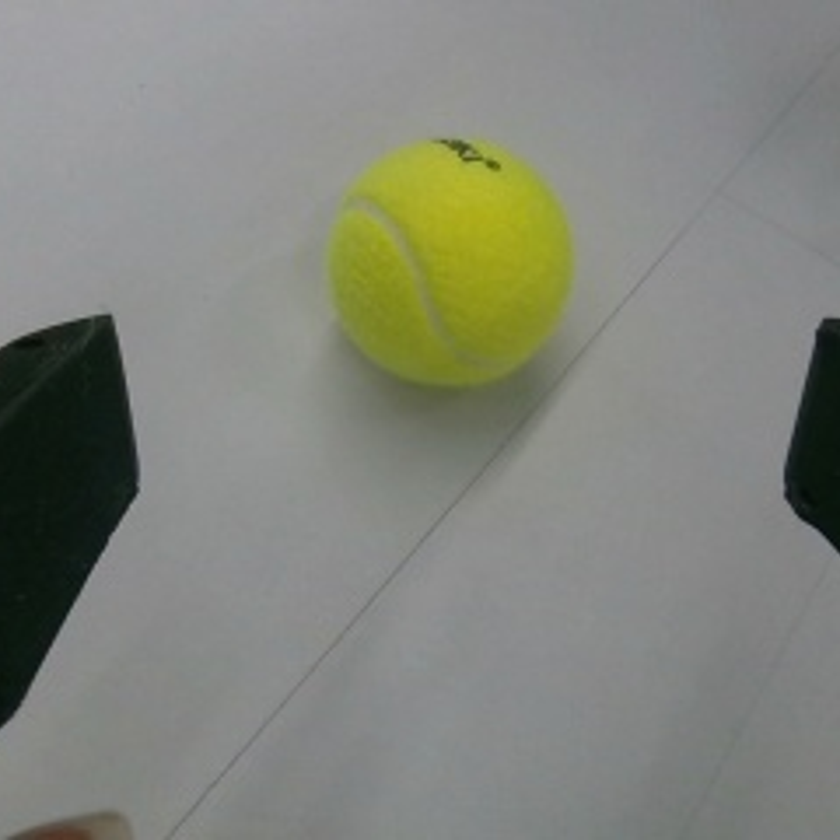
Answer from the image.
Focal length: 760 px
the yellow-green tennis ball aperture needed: 6.1cm.
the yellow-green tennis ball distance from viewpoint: 17.8cm.
